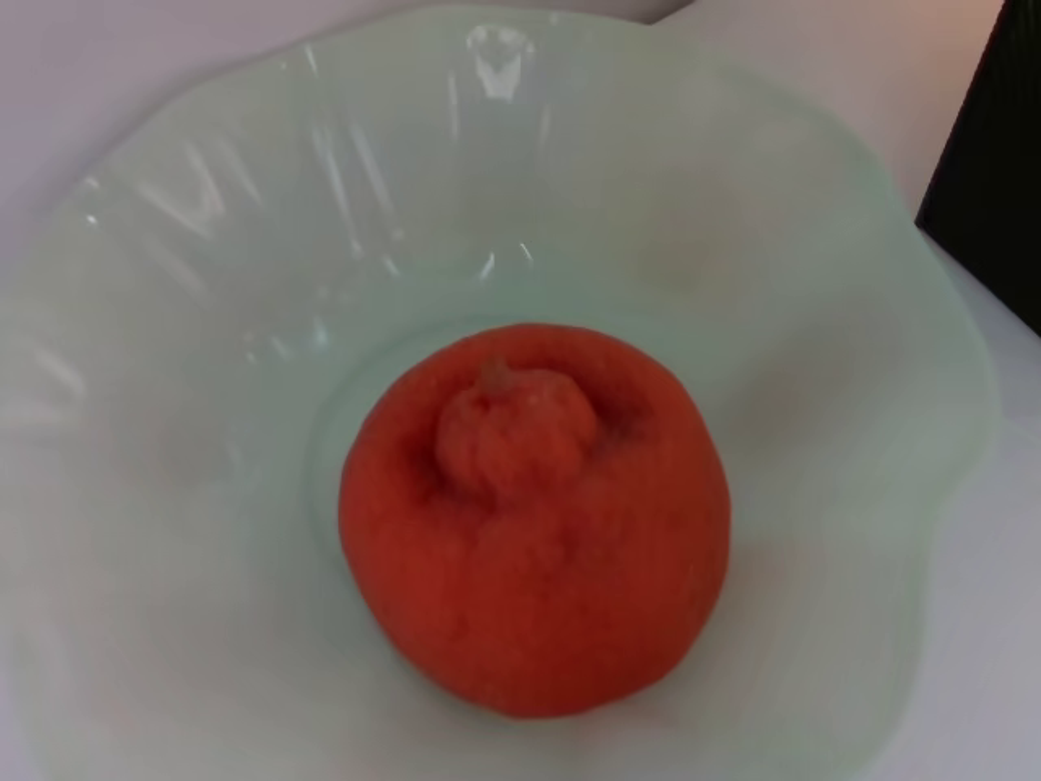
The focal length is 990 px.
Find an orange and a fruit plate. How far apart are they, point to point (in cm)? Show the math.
Orange: at (537, 521), depth ~ 18.4 cm
Fruit plate: at (911, 375), depth ~ 21.3 cm
Gap across the image ~ 8.5 cm
Depth gap = 21.3 - 18.4 = 2.9 cm
Straight-line distance = sqrt(gap across the image**2 + depth gap**2) = sqrt(8.5**2 + 2.9**2) = 9.0 cm
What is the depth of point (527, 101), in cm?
27.4
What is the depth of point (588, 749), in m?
0.200
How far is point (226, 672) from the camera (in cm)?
22.0
